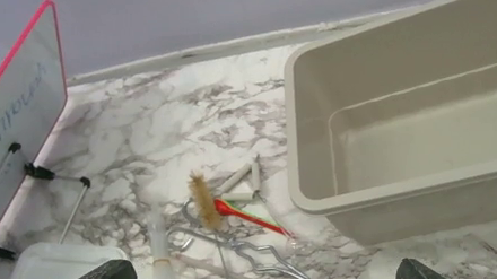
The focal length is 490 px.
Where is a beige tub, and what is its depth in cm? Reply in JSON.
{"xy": [468, 198], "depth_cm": 45.6}
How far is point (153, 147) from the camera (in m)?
0.793
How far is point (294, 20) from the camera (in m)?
0.788
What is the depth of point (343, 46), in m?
0.546
